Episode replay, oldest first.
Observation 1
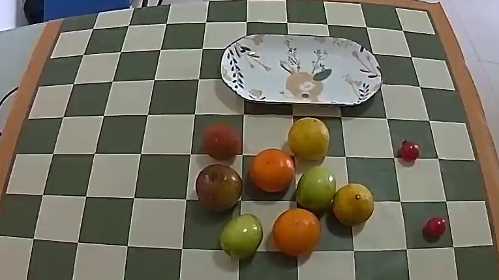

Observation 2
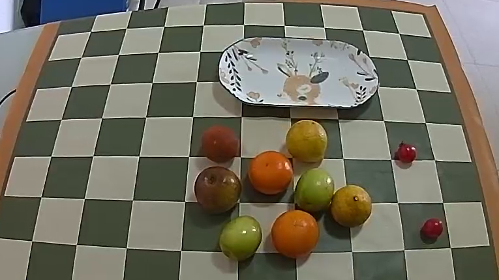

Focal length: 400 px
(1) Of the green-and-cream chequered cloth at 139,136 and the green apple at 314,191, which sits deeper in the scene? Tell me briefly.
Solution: The farther one is the green-and-cream chequered cloth.
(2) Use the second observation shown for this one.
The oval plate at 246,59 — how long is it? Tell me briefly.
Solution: 276 millimetres end to end.
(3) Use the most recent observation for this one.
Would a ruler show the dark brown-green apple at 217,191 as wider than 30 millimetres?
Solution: Yes.
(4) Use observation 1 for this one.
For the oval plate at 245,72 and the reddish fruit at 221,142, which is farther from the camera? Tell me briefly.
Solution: The oval plate is further away.
